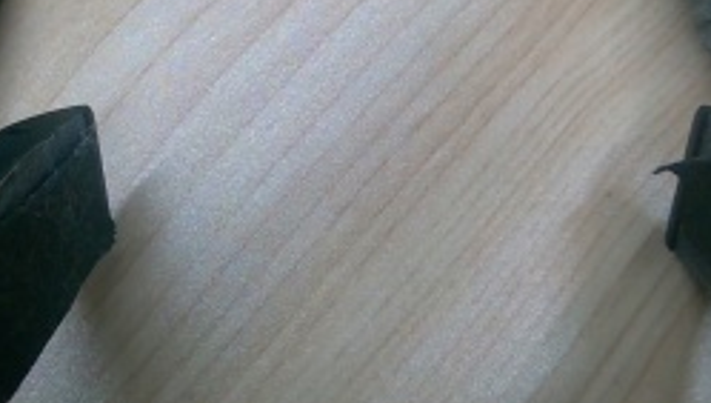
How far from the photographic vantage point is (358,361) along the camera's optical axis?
0.305ft

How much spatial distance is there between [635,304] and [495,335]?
22mm

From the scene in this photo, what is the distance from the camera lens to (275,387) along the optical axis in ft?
0.30

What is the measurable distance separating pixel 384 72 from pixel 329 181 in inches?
0.88

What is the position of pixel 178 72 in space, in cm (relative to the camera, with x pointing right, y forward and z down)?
(-3.1, 10.7, -2.3)

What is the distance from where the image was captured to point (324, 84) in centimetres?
10.7

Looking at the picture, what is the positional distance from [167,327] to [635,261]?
0.07 meters

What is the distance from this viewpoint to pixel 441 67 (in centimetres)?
10.8

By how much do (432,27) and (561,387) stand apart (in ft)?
0.21

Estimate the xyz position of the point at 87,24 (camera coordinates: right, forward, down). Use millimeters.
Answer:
(-49, 110, -32)

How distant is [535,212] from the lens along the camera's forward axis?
0.331ft

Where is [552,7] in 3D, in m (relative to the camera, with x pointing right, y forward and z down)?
(0.037, 0.113, -0.036)

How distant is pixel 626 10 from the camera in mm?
113

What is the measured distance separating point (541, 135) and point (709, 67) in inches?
1.38

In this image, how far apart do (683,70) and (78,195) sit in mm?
102

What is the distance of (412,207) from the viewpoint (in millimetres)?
101

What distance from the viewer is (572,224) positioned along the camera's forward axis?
0.329ft

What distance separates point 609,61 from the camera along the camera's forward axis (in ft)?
0.36
